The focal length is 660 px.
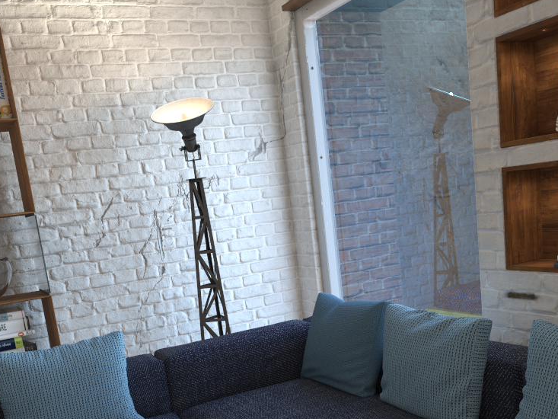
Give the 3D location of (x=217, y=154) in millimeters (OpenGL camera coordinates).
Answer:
(-367, 317, -4076)

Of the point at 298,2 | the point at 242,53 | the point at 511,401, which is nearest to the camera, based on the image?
the point at 511,401

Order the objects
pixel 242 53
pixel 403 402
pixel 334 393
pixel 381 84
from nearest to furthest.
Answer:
pixel 403 402
pixel 334 393
pixel 381 84
pixel 242 53

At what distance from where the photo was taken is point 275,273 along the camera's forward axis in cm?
422

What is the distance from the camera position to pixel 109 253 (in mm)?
3747

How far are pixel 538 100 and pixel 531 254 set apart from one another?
0.55m

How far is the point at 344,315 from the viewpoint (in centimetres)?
282

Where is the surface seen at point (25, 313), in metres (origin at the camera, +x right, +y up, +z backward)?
(-1.37, -0.55, -3.52)

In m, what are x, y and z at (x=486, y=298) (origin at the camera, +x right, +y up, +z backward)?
(0.81, -0.34, -2.58)

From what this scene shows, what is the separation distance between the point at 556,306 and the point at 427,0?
1.55 m

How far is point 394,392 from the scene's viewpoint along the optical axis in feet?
7.99

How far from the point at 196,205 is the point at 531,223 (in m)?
2.06

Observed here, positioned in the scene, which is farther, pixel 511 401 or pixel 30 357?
pixel 30 357

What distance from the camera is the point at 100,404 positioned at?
99.4 inches

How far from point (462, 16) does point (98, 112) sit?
1.93m

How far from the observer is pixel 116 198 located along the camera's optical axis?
378 cm

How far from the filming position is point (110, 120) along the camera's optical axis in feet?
12.5

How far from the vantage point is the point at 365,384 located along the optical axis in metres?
2.63

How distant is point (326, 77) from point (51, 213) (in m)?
1.70

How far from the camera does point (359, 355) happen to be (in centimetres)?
267

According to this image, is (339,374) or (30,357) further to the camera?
(339,374)

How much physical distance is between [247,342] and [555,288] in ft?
4.47
